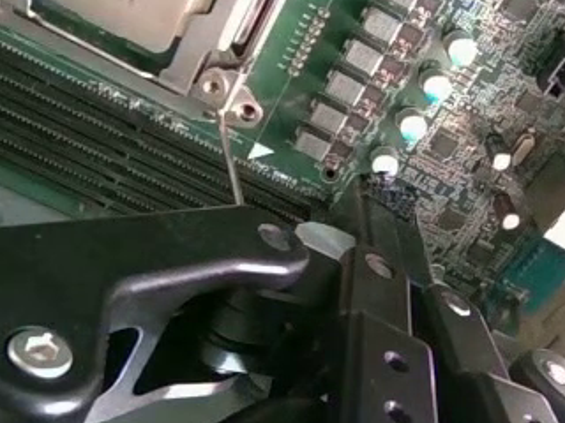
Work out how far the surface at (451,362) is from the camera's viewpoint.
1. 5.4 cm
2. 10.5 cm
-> 2
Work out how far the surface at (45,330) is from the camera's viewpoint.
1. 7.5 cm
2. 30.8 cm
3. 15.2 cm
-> 1
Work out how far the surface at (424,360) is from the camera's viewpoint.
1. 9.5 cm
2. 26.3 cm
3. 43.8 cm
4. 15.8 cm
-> 1
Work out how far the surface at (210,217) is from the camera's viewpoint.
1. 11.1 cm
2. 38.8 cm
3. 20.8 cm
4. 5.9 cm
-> 1
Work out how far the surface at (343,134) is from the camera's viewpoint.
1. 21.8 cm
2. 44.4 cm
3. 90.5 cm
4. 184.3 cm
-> 1
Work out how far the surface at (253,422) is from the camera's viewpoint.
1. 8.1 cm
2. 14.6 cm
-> 1
